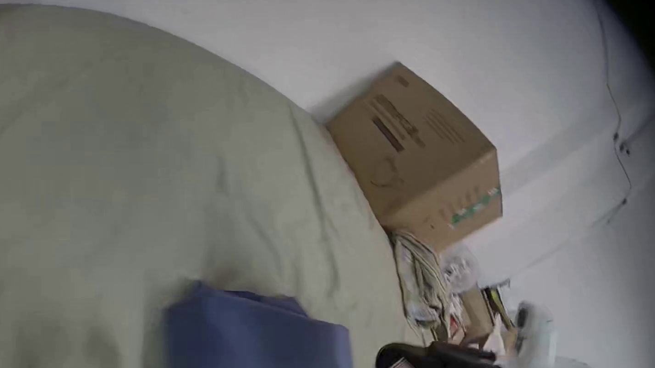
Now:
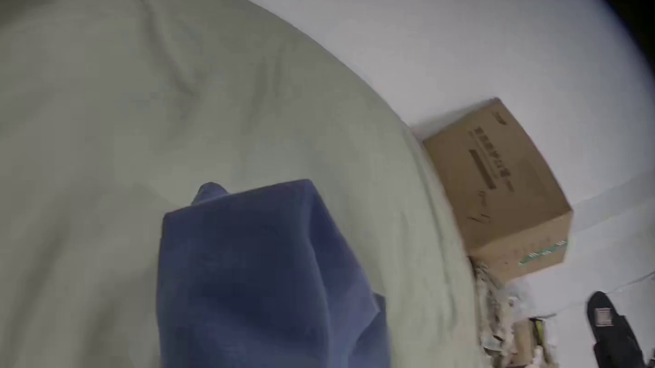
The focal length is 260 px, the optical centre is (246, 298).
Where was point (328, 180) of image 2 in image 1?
[83, 136]
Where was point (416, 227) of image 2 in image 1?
[258, 178]
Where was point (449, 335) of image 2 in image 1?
[323, 298]
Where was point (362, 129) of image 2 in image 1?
[196, 98]
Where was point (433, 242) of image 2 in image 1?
[298, 197]
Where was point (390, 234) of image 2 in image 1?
[183, 178]
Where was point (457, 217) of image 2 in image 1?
[366, 189]
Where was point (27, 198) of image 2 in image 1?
out of view
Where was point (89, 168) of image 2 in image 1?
out of view
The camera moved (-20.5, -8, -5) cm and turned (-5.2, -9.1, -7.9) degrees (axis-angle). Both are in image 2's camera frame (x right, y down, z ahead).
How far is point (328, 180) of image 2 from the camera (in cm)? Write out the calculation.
In image 1: (83, 136)
Lens distortion: too large to triangulate
Estimated depth ≈ 26.3 cm
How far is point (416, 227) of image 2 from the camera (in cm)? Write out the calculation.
In image 1: (258, 178)
Lens distortion: too large to triangulate
Estimated depth ≈ 39.8 cm
